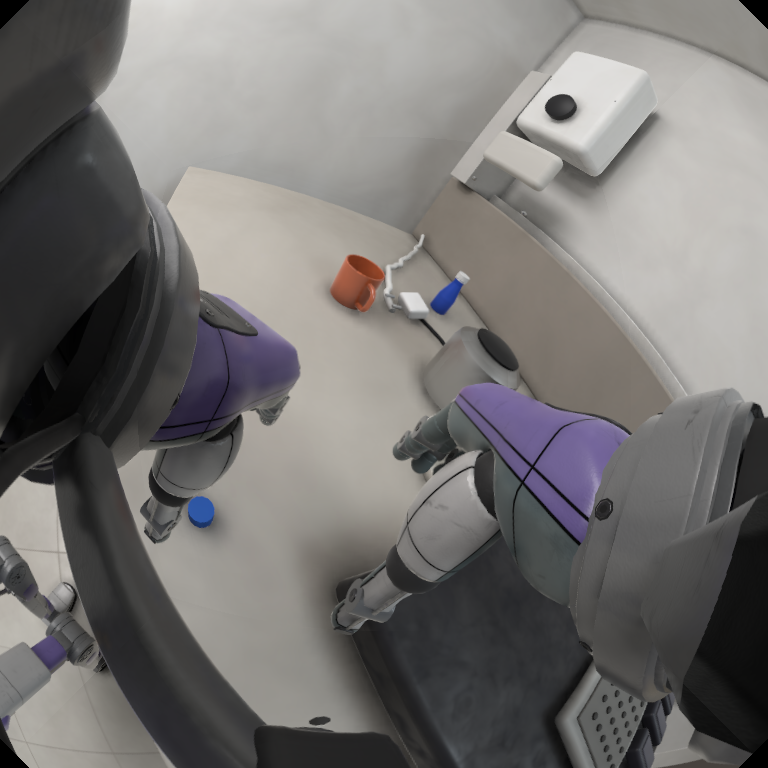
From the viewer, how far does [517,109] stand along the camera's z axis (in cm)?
76.1

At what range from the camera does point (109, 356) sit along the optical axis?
3.7 centimetres

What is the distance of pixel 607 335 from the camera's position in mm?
674

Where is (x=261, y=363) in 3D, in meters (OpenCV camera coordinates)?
(-0.043, -0.007, 0.104)

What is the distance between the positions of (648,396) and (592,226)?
592mm

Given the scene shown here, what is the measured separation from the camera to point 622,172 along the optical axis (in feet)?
2.19

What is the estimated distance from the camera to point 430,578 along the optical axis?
90 millimetres

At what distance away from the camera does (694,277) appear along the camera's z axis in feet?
1.77

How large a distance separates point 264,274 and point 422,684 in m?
0.65

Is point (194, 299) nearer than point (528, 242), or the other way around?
point (194, 299)

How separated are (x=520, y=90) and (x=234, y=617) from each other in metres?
1.55

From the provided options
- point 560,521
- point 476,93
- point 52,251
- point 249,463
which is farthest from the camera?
point 476,93

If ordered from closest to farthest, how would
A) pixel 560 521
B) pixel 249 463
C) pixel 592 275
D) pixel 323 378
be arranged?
1. pixel 560 521
2. pixel 249 463
3. pixel 323 378
4. pixel 592 275

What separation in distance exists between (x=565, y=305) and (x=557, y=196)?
0.48 m

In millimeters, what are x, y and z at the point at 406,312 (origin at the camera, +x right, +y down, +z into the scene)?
(52, -166, 717)

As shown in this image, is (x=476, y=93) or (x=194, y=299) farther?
(x=476, y=93)

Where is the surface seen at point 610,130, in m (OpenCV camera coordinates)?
(0.669, -0.749, 0.538)

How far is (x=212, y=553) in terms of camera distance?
235 mm

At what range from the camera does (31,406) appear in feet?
0.15

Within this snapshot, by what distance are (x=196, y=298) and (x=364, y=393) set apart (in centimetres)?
43.7

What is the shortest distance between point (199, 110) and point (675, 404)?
4.402 feet

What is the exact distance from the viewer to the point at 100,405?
0.03 metres

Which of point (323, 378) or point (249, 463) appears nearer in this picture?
point (249, 463)
